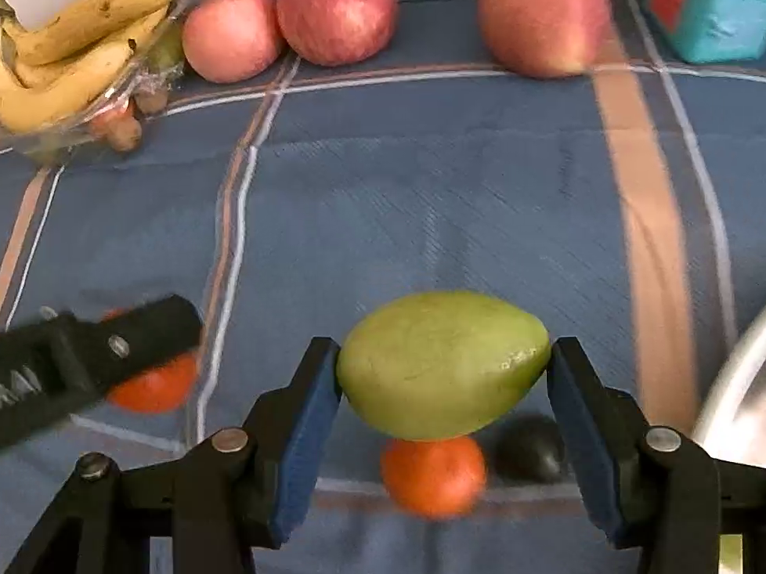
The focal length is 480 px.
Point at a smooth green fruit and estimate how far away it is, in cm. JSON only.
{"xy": [435, 363], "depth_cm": 10.5}
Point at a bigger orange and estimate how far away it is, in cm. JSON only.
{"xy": [435, 480], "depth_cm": 14.8}
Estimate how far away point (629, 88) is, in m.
0.251
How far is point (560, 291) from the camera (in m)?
0.198
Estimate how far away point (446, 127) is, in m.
0.252
